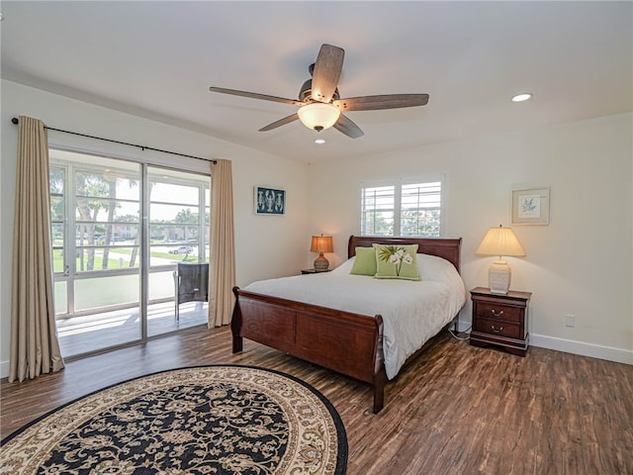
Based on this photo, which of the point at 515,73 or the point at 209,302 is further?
the point at 209,302

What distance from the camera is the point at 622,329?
3.29 meters

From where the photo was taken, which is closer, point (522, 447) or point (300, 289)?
point (522, 447)

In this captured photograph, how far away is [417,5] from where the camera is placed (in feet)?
5.71

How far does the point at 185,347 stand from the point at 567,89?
14.8 ft

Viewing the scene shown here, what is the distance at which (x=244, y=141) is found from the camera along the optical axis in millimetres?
4453

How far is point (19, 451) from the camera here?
6.15 ft

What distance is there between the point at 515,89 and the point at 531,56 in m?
0.56

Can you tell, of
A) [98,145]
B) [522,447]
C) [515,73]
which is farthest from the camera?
[98,145]

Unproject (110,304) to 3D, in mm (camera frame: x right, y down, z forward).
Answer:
(-2693, 872, 4117)

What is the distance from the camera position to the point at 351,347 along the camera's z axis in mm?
2529

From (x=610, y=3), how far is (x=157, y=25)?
8.47ft

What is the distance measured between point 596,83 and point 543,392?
103 inches

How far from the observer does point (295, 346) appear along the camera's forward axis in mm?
2951

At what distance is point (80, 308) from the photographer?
12.8 feet

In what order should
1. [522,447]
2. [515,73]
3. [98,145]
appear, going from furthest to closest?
1. [98,145]
2. [515,73]
3. [522,447]

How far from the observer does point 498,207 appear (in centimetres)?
399

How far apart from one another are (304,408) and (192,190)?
10.5 feet

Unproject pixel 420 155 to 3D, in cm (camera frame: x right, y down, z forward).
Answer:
(152, -119, 460)

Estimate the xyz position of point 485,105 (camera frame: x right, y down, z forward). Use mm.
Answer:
(1653, -1294, 3090)

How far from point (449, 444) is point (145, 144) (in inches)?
160

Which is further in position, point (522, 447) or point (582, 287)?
point (582, 287)

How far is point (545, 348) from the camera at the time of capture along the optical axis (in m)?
3.69
